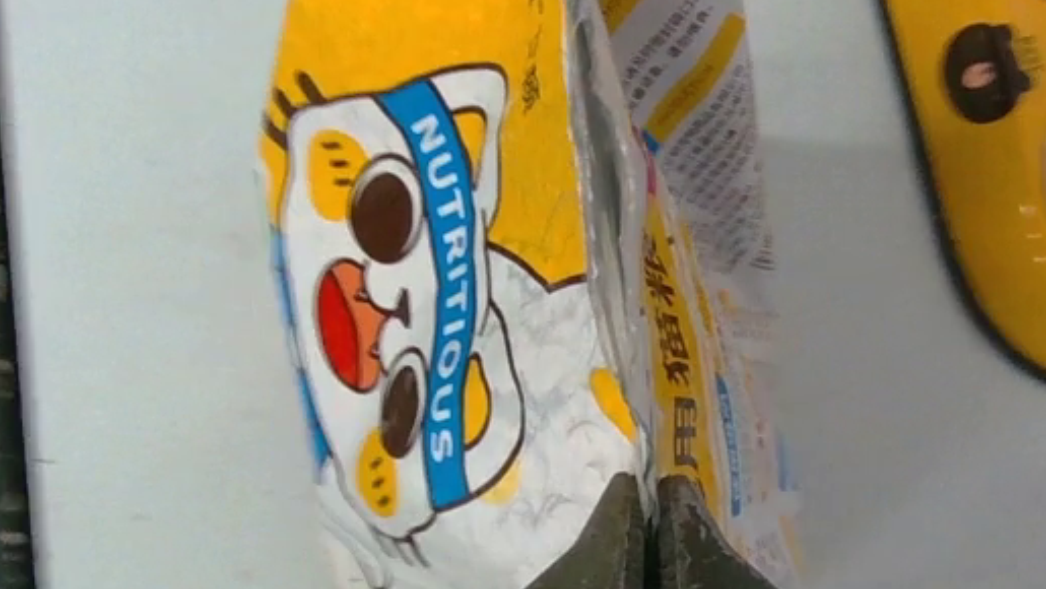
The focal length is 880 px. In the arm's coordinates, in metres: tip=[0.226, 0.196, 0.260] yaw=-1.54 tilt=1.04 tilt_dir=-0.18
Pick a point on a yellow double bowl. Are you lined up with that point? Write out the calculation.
Yellow double bowl: at (1016, 49)
Where the gripper would land if lowered vertically: (473, 493)
Error right in the picture ≈ 0.267 m
Error up in the picture ≈ 0.224 m
Picture right, in the arm's axes = (cos(yaw), sin(yaw)) = (cos(-1.54), sin(-1.54)) = (0.031, -1.000)
Picture up, in the arm's axes = (-sin(yaw), cos(yaw)) = (1.000, 0.031)
Move = error right × picture right + error up × picture up = 0.267 × (0.031, -1.000) + 0.224 × (1.000, 0.031) = (0.232, -0.260) m
New position = tip + move = (0.226, 0.196) + (0.232, -0.260) = (0.458, -0.064) m
Distance to move = √(0.232² + (-0.260)²) = 0.348 m
Lined up (within 0.02 m)? 0.348 ≥ 0.02, so no
